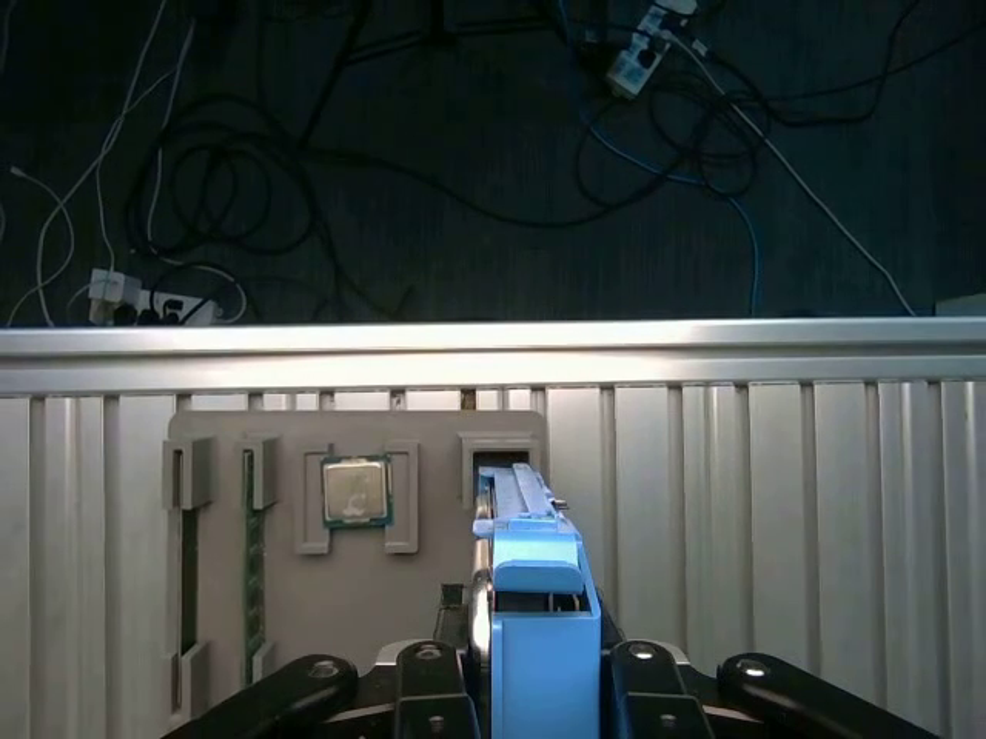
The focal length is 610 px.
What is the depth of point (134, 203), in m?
1.180
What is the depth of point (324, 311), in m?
1.184
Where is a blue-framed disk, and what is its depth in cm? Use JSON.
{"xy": [532, 578], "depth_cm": 12.1}
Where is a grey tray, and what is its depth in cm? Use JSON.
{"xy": [418, 591], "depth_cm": 33.2}
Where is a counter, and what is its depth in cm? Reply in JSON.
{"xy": [771, 510], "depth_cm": 35.2}
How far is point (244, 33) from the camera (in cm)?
118.5
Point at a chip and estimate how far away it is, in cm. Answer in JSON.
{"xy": [356, 493], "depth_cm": 32.2}
